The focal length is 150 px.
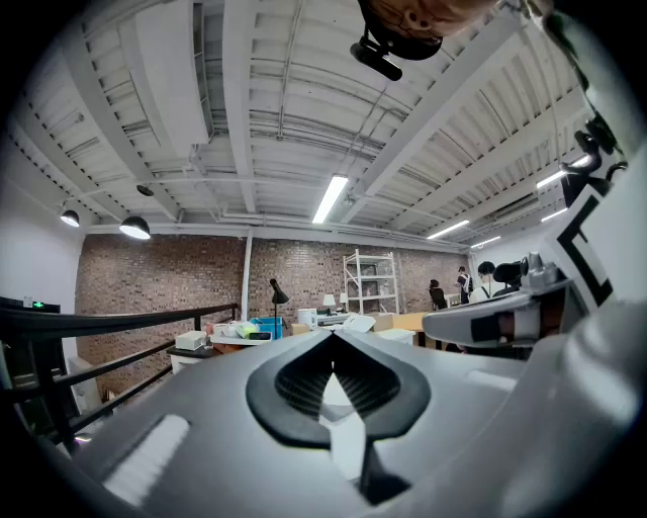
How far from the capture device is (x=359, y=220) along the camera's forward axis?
3738 millimetres

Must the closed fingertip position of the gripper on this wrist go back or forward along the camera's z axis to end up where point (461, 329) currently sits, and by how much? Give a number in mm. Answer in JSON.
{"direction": "back", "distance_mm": 24}

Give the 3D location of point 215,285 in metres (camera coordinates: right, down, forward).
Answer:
(-2.177, 0.592, 2.582)

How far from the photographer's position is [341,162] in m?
2.020

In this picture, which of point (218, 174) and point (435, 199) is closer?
point (218, 174)

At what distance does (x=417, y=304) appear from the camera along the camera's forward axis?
3872mm

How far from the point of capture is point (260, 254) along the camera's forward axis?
118.49 inches

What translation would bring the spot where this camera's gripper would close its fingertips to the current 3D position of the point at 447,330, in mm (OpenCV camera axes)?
(87, 6, -15)

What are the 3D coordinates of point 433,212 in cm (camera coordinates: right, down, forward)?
(269.0, -108.3, 334.5)

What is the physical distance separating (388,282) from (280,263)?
2.499 m

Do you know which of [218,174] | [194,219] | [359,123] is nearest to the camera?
[359,123]

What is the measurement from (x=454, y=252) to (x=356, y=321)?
605.0 centimetres

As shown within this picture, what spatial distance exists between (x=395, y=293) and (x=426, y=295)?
1.943m

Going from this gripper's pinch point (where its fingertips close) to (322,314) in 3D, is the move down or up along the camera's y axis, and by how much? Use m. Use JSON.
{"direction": "down", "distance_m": 1.002}

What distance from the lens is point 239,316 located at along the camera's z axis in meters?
2.562

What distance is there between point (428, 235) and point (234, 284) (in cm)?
545.9

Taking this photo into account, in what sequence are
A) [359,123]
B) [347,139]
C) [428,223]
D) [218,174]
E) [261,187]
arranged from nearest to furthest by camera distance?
[359,123] → [347,139] → [218,174] → [261,187] → [428,223]

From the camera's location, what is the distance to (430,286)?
299.0 centimetres

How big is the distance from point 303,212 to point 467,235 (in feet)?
18.396

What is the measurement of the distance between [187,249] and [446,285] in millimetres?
7385

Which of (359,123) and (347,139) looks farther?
(347,139)

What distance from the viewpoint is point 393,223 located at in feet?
12.347

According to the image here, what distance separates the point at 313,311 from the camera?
152.6 centimetres

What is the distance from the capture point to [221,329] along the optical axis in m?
0.912

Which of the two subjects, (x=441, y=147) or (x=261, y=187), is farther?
(x=261, y=187)

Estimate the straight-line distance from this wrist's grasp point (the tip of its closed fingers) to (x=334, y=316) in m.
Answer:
2.522

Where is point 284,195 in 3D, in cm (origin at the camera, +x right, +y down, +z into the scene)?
(-80.0, -113.4, 272.1)
